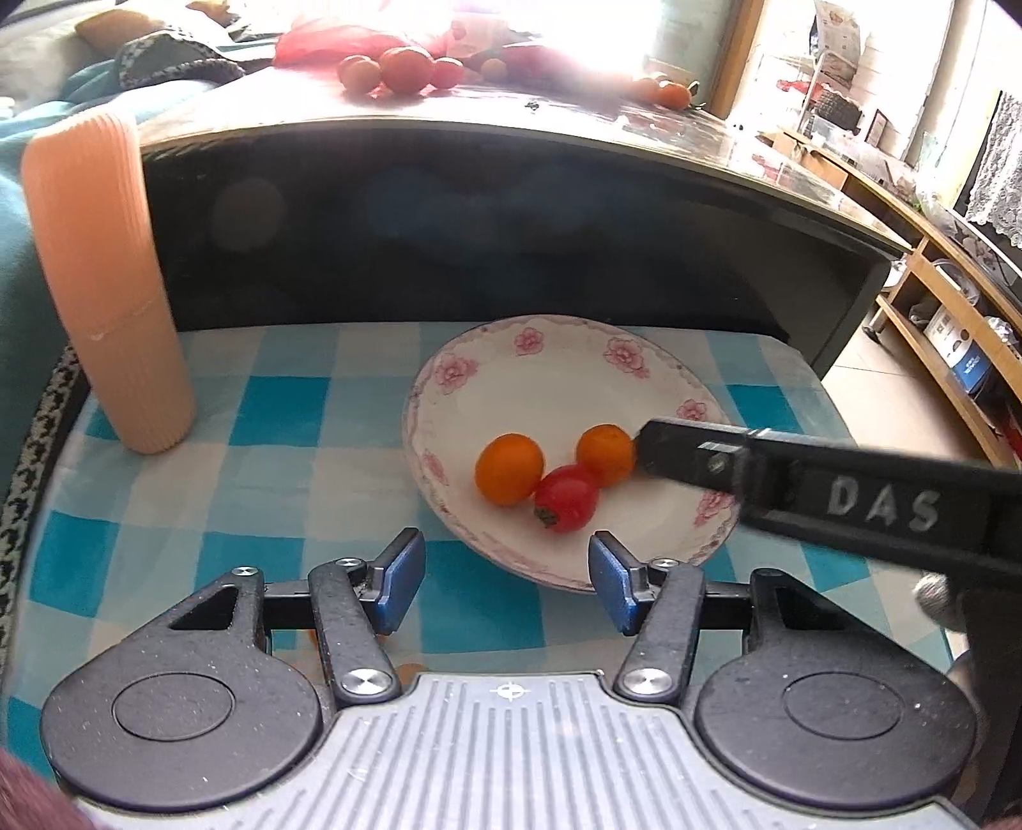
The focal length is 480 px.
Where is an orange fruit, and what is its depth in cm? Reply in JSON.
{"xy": [509, 468], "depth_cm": 22.3}
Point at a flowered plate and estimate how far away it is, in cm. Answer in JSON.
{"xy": [544, 378], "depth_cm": 29.5}
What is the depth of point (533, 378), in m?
0.293
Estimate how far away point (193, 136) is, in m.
0.185
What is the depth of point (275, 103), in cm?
23.8
